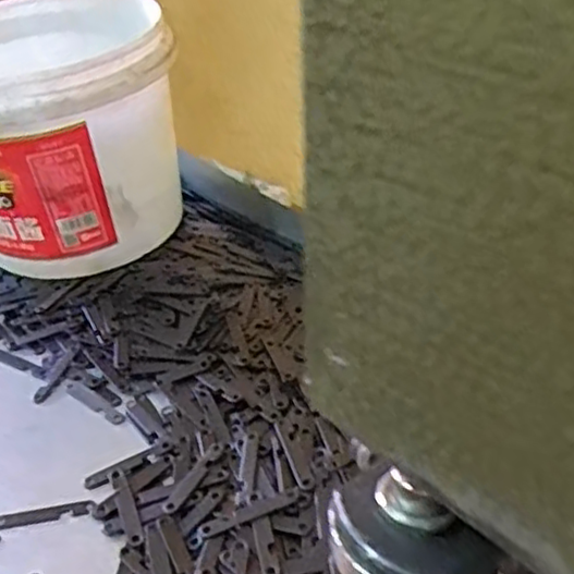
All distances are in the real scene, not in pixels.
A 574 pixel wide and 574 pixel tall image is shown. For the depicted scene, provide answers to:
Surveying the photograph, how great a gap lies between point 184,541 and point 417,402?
305 mm

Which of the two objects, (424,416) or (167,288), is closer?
(424,416)

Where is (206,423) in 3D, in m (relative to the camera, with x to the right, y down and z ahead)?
(-0.046, 0.078, 0.428)

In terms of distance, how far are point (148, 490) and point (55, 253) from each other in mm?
224

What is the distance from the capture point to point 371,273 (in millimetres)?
82

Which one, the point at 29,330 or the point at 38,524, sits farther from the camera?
the point at 29,330

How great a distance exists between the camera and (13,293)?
0.55 meters

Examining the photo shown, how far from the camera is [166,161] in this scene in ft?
1.80

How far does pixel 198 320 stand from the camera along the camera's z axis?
501mm

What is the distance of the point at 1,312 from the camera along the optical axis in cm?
52.6

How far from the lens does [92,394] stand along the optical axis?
17.97 inches

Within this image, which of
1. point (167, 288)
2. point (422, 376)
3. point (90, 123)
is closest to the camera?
point (422, 376)

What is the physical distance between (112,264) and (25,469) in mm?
195

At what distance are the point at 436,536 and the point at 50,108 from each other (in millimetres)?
418

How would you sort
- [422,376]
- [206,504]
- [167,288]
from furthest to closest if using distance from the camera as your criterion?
1. [167,288]
2. [206,504]
3. [422,376]

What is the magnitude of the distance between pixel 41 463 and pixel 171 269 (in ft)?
0.62

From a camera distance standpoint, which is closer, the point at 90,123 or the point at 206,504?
the point at 206,504

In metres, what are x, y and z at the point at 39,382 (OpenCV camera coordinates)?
(-0.157, 0.061, 0.468)

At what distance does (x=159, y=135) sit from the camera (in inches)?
20.93

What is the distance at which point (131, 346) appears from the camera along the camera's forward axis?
0.48 meters

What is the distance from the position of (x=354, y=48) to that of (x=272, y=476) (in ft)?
1.11

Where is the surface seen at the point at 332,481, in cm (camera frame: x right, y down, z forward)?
(2.3, 10.0, 38.1)

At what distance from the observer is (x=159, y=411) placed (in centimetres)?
44.0
